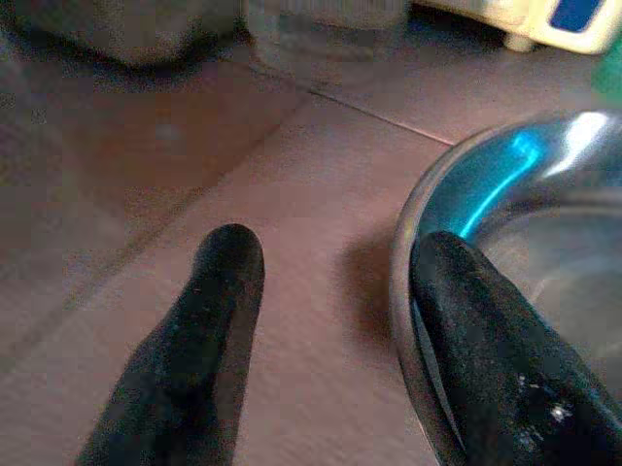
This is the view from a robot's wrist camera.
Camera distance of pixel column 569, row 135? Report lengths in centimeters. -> 14.8 centimeters
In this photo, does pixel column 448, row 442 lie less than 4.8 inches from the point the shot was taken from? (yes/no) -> Yes
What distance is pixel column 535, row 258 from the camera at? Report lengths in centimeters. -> 14.6 centimeters
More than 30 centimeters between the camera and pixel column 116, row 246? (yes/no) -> No
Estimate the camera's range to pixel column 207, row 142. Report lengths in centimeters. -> 17.9 centimeters
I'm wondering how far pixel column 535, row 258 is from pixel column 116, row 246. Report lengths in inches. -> 6.1 inches
